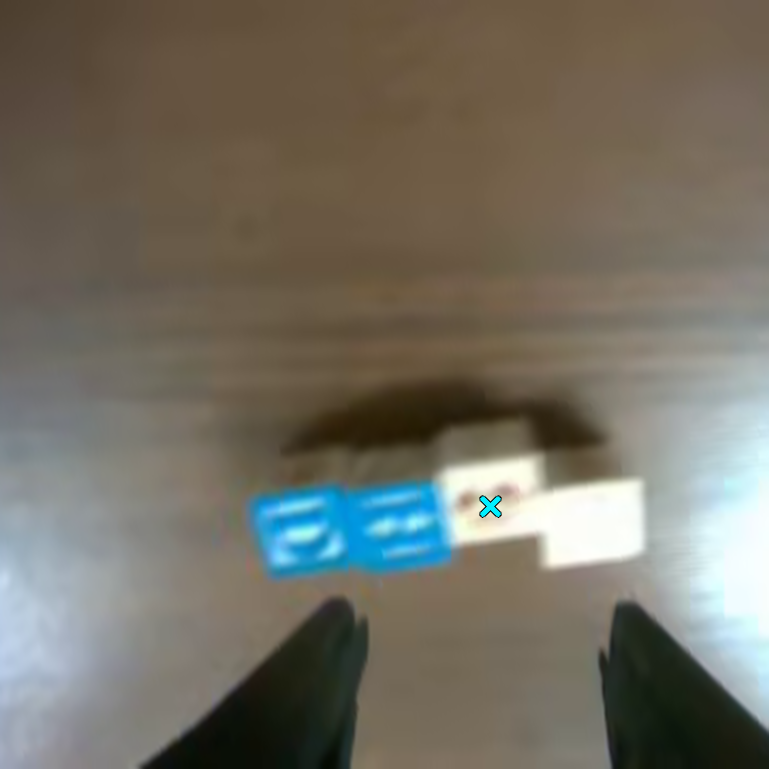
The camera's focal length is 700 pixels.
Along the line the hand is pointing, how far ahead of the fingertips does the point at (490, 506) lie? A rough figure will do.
About 11 centimetres, forward only.

